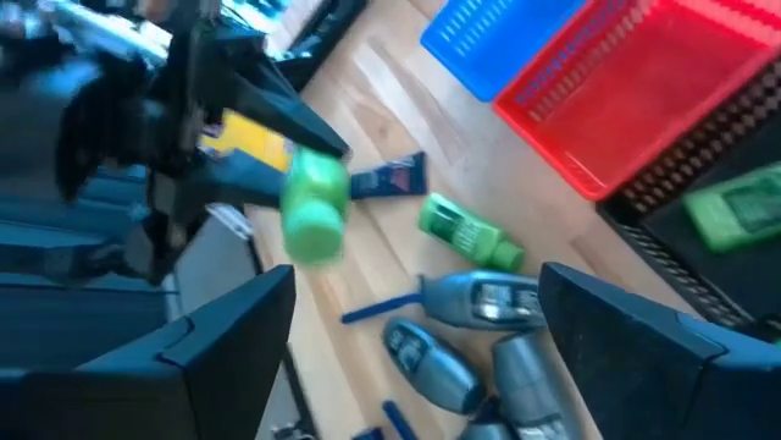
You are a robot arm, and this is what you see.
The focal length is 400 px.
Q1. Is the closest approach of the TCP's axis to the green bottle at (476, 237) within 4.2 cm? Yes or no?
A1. No.

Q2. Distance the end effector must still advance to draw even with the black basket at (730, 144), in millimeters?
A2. Approx. 150 mm.

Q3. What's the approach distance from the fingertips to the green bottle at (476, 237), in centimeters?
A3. Approx. 20 cm.

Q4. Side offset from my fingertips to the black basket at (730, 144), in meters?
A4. 0.20 m to the right.

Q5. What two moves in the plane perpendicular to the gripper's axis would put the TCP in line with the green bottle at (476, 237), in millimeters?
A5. 61 mm to the right; 72 mm down.

